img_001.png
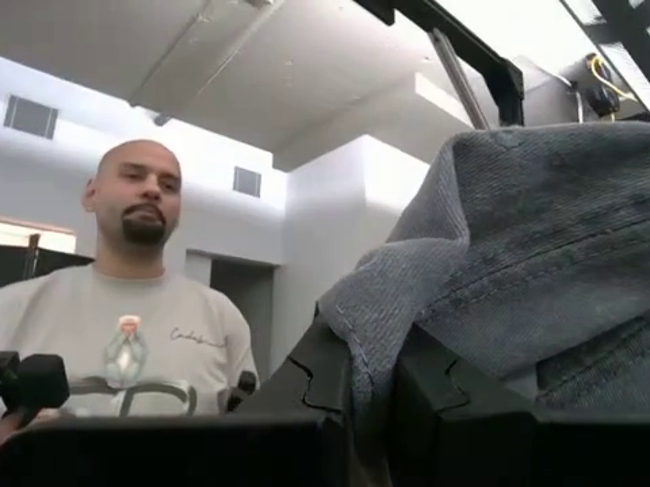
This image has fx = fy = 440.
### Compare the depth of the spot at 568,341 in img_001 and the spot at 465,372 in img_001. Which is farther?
The spot at 568,341 in img_001

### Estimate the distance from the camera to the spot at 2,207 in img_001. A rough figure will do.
10 ft

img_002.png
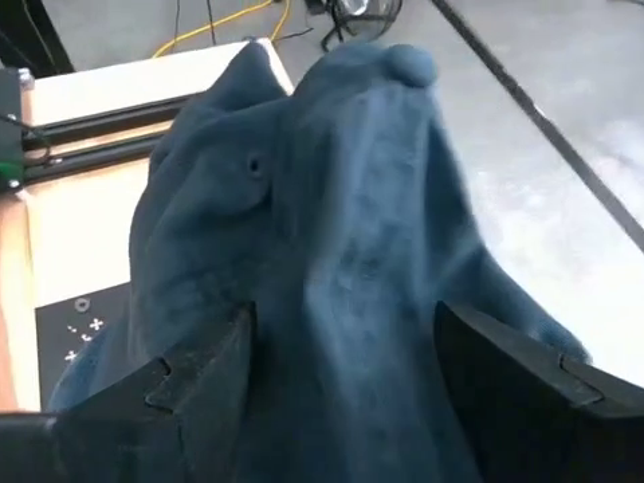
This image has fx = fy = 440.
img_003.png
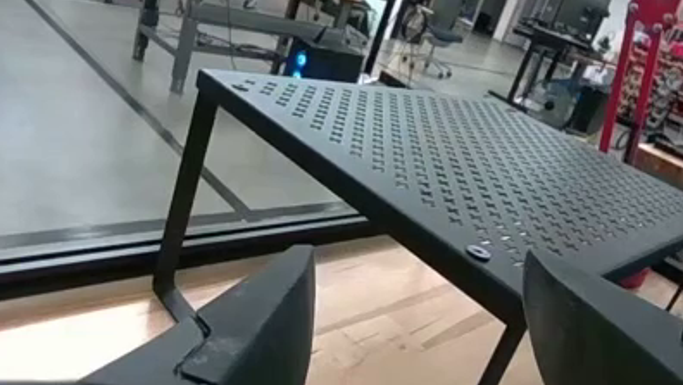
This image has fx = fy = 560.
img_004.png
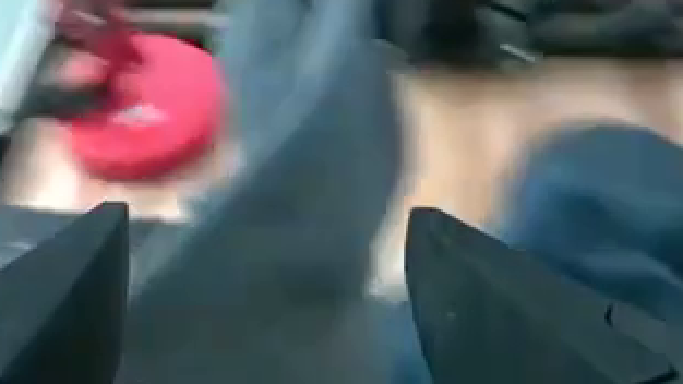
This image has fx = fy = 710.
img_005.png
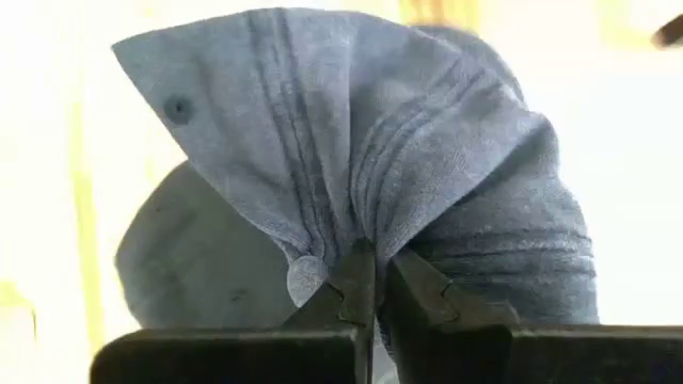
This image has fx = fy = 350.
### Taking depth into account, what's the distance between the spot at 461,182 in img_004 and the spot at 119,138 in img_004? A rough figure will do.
1 ft

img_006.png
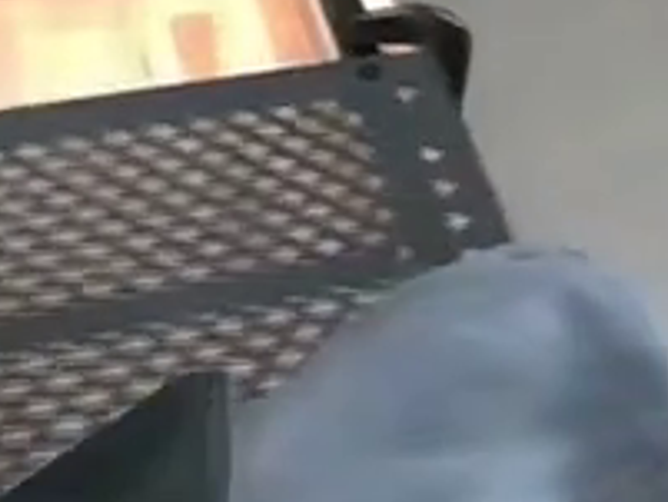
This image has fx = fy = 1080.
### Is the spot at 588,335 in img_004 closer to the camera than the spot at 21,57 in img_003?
Yes

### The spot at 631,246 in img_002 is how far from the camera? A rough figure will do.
5 ft

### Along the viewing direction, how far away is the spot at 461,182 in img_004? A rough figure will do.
2 ft

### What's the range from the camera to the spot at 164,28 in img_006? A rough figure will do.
2 ft

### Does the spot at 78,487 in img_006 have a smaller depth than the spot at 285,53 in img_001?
Yes

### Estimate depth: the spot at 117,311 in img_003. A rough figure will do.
1 ft

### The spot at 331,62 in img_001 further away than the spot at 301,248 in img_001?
No

